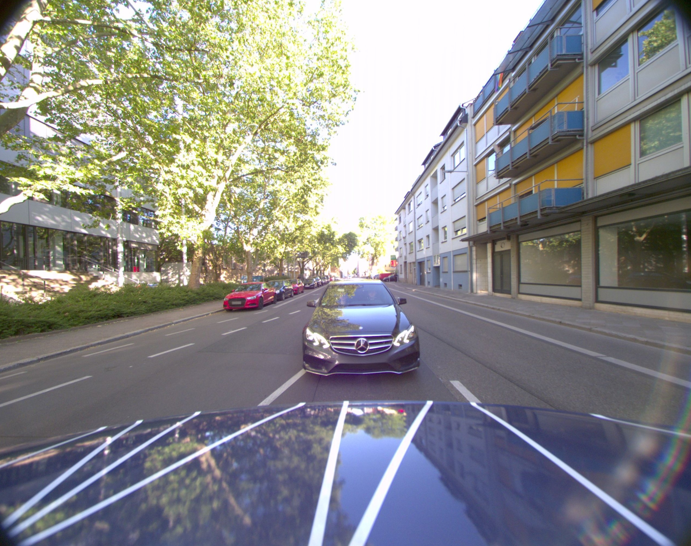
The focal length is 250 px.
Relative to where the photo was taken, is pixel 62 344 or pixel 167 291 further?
pixel 167 291

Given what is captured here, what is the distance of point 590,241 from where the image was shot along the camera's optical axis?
29.0ft

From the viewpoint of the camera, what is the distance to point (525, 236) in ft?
40.3

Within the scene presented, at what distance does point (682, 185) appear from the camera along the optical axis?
19.2 feet

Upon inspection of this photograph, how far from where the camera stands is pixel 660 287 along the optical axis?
12620 mm

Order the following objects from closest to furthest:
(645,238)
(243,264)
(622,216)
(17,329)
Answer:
(17,329) < (622,216) < (645,238) < (243,264)

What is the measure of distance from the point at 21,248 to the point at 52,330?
17.1 meters

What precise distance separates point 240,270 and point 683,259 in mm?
57880

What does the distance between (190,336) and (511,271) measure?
15.1 metres

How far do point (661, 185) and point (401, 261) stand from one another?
118ft

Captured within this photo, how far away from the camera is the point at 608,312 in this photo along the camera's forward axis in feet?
27.3

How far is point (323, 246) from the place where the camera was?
150 feet

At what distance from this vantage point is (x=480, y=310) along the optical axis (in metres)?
11.6

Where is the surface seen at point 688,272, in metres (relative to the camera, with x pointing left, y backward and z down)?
(-17.61, -12.58, -0.01)

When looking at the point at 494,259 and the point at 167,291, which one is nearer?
the point at 167,291

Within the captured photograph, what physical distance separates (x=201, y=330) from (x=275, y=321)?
8.10ft

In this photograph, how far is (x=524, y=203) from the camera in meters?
10.3

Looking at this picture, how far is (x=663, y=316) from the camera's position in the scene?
22.5 feet

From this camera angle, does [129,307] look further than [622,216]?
Yes

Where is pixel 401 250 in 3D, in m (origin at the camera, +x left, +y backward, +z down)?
(-9.82, -43.10, -3.93)

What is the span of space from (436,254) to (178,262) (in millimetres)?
36245

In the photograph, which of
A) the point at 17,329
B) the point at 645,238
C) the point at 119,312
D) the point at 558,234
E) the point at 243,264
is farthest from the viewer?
the point at 243,264

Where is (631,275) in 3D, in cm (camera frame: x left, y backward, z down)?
(-1470, -1263, 14)
